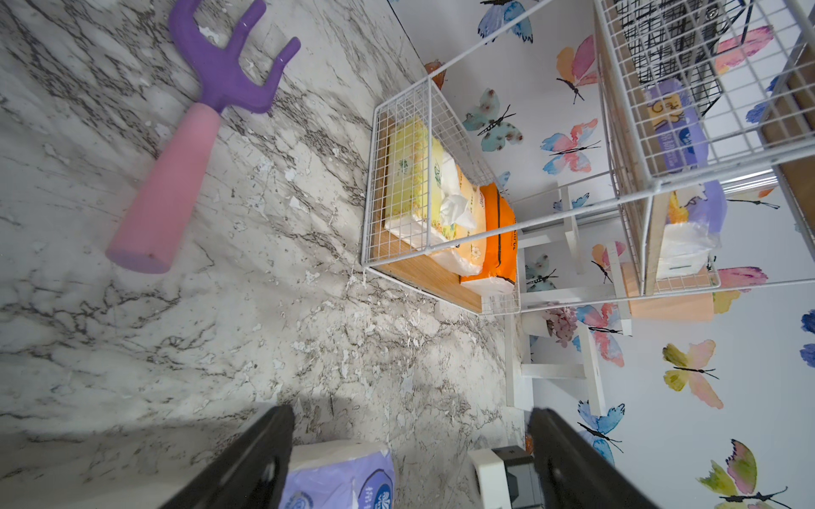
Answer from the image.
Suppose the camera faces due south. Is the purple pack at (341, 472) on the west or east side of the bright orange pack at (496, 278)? east
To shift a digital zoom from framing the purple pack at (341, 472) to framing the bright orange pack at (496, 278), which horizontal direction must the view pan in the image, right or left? right
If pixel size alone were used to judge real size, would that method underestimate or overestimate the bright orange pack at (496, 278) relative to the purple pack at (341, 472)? underestimate
